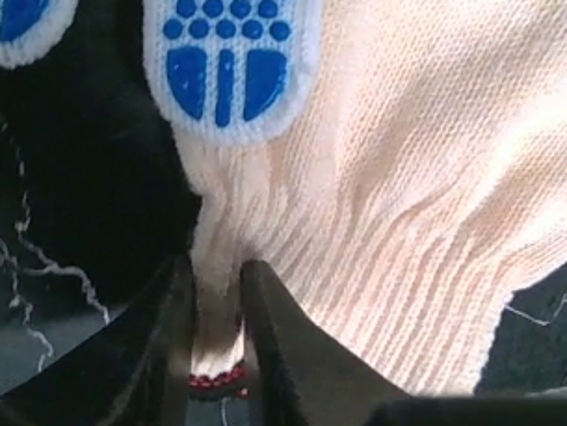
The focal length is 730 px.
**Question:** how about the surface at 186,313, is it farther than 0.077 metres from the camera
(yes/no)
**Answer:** Yes.

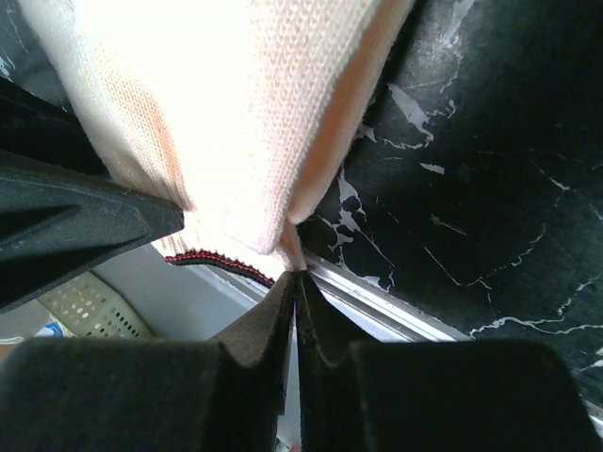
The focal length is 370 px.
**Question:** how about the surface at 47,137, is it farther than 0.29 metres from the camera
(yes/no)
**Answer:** No.

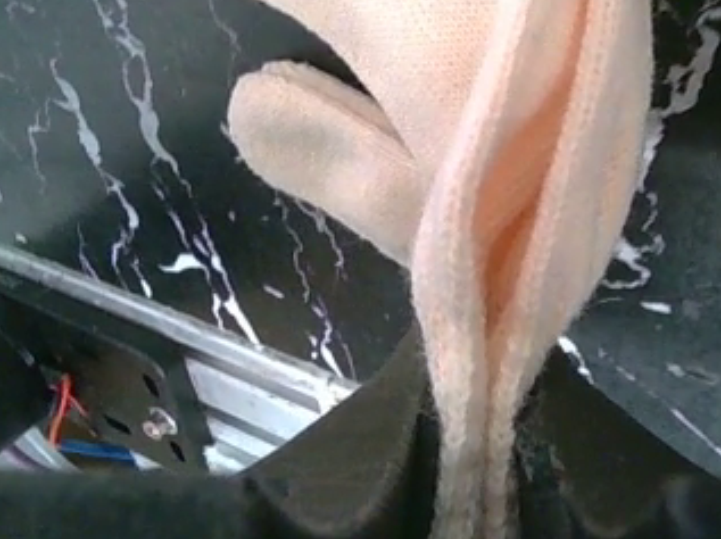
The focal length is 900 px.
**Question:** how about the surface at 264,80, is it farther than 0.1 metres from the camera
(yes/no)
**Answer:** Yes.

